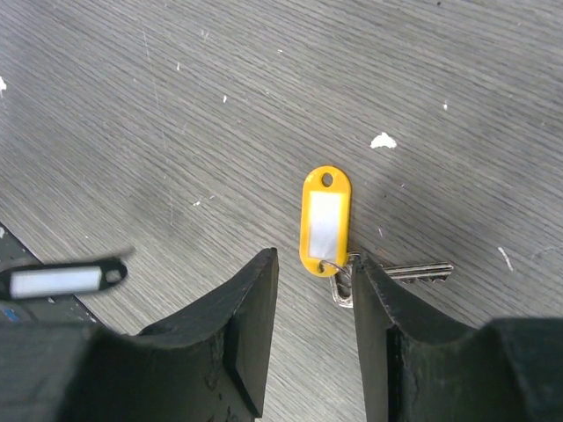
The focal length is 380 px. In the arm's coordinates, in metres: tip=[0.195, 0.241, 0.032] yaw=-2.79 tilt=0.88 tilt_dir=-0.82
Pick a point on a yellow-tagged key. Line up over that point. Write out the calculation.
Yellow-tagged key: pixel (326, 188)
Going straight down, the gripper lands at: (331, 254)
Error right in the picture ≈ -0.001 m
Error up in the picture ≈ 0.028 m
Picture right, in the arm's axes = (cos(yaw), sin(yaw)) = (cos(-2.79), sin(-2.79)) = (-0.939, -0.344)
Picture up, in the arm's axes = (-sin(yaw), cos(yaw)) = (0.344, -0.939)
Move = error right · picture right + error up · picture up = -0.001 · (-0.939, -0.344) + 0.028 · (0.344, -0.939) = (0.011, -0.026) m
New position = tip + move = (0.195, 0.241) + (0.011, -0.026) = (0.206, 0.215) m
Distance to move = √(0.011² + (-0.026)²) = 0.028 m
Already lined up (within 0.02 m)? 0.028 ≥ 0.02, so no
